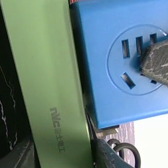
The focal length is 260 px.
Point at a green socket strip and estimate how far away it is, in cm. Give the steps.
Pixel: (36, 50)
Edges: (27, 114), (82, 100)
Apparent span = √((82 − 27)² + (114 − 100)²) = 57 px
Physical span ≈ 2.7 cm
Distance = focal length × physical span ÷ apparent span = 260 × 2.7 ÷ 57 = 12.3 cm
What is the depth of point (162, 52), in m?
0.112
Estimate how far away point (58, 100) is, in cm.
12.3
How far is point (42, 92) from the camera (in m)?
0.121
